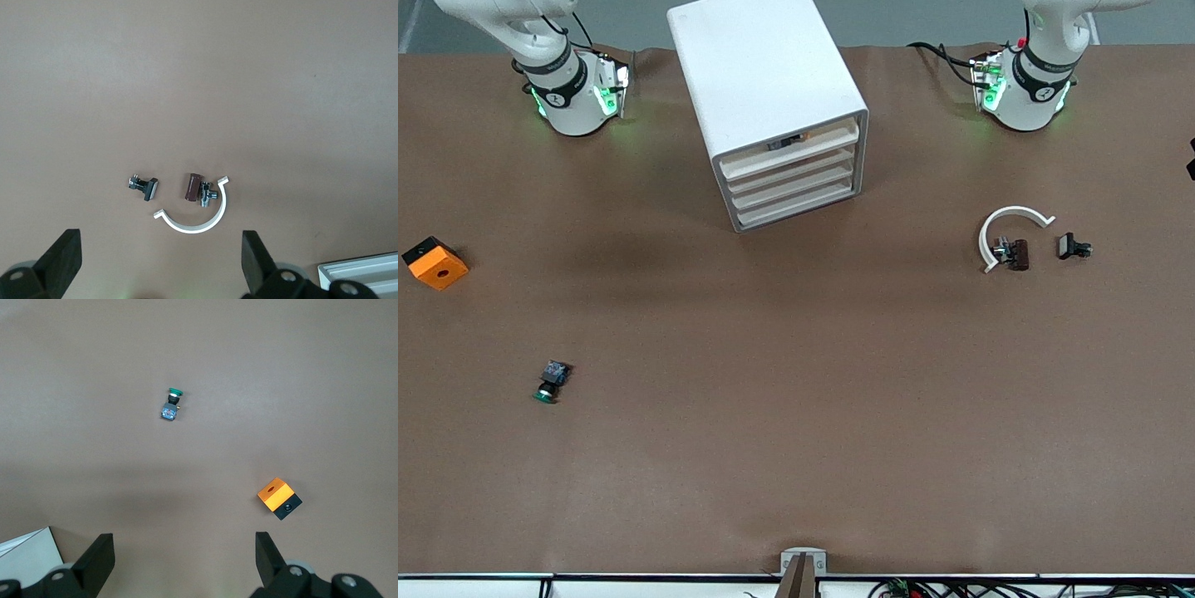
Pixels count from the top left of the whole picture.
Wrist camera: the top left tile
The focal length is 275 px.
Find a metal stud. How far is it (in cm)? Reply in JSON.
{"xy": [144, 185], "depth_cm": 64.5}
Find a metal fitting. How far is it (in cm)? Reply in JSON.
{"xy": [206, 194], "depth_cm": 64.1}
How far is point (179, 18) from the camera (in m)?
0.604
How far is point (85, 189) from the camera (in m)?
0.669
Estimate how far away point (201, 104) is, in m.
0.631
